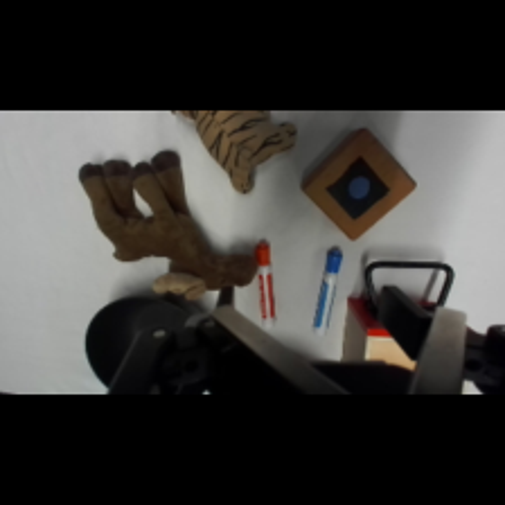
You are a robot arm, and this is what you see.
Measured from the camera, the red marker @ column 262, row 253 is 35.6 centimeters away.
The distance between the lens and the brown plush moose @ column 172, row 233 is 31.7 centimeters.
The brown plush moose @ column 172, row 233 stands 6.0 centimeters high.
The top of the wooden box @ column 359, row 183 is 3.9 centimeters above the table.
